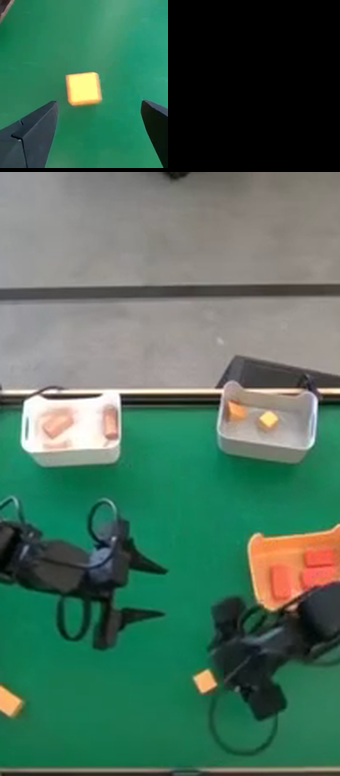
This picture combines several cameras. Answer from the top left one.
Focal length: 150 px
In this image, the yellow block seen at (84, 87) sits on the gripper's left.
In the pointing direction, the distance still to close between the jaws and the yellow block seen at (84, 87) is 1.8 in.
